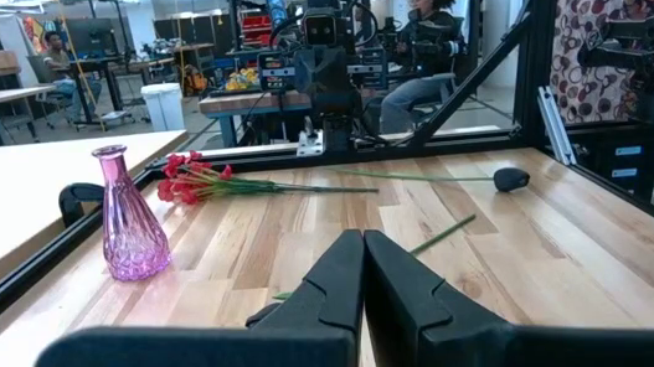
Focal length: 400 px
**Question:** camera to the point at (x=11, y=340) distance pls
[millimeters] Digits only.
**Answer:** 370

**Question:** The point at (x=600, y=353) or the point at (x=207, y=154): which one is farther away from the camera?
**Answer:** point at (x=207, y=154)

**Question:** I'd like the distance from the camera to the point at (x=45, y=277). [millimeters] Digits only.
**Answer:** 472

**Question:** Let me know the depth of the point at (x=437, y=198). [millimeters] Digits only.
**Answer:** 574

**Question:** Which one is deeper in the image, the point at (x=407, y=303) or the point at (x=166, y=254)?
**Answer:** point at (x=166, y=254)

